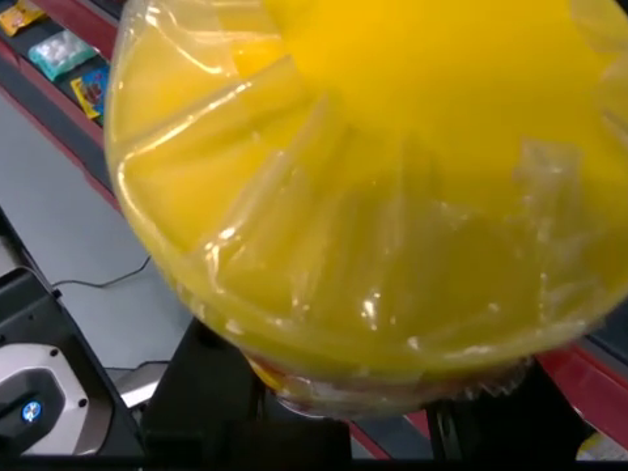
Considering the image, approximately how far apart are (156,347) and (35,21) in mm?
899

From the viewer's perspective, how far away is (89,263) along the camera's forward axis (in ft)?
4.254

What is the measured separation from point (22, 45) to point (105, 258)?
24.03 inches

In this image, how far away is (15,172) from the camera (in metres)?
1.451

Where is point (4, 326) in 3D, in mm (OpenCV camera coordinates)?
(-307, 90, 411)

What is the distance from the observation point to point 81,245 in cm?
132.2

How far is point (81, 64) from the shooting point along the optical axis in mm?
969

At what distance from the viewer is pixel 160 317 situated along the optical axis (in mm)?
1215

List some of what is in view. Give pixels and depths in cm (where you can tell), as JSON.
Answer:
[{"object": "grey floor", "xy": [39, 196], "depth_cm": 140.3}, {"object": "thin black cable", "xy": [109, 283]}]

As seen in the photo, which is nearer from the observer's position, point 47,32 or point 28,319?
point 28,319

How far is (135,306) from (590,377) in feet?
3.960

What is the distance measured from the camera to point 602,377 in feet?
0.792

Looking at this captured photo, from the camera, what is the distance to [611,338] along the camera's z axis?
0.249 metres

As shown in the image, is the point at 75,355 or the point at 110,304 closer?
the point at 75,355

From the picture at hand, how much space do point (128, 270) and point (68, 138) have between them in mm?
508

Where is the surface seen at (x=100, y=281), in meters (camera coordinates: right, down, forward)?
(-0.647, 0.141, 1.268)

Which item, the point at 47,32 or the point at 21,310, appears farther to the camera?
the point at 47,32

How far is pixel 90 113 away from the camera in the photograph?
35.43 inches
